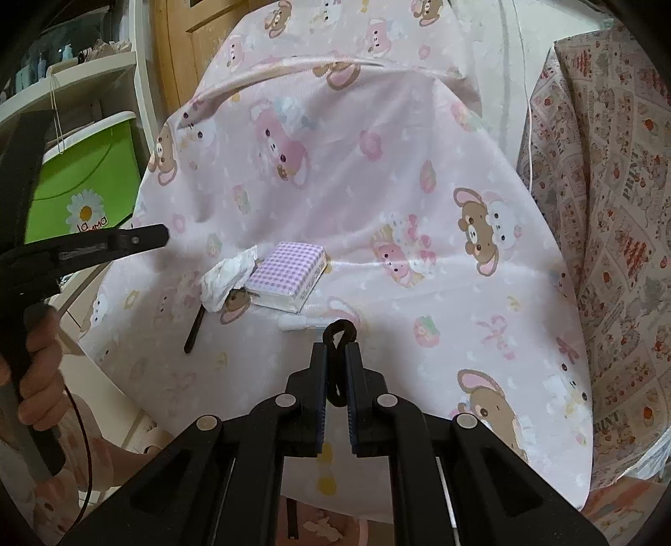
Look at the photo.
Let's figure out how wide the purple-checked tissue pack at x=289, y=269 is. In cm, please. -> 5.7 centimetres.
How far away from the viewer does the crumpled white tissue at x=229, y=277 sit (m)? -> 0.245 metres.
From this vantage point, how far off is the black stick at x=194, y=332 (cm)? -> 21.7 centimetres.
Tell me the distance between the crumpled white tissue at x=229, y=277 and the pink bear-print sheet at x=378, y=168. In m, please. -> 0.176 metres.
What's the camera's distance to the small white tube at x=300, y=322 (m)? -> 0.212 metres.
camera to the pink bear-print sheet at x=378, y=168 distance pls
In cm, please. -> 20.6 centimetres.
